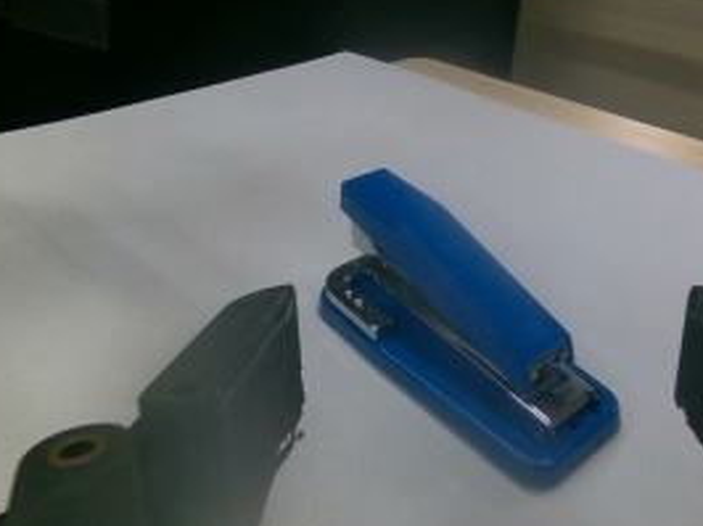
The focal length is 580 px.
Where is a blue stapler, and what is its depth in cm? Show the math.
Location: (424, 302)
Opposite edges: (356, 235), (581, 459)
Span in the image = √((581 - 356)² + (459 - 235)²) = 317 px
Real span ≈ 12.5 cm
Distance = focal length × real span / span in the image = 580 × 12.5 / 317 = 22.9 cm
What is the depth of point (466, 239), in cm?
21.1
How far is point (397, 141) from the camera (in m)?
0.416
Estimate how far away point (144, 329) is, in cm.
24.9
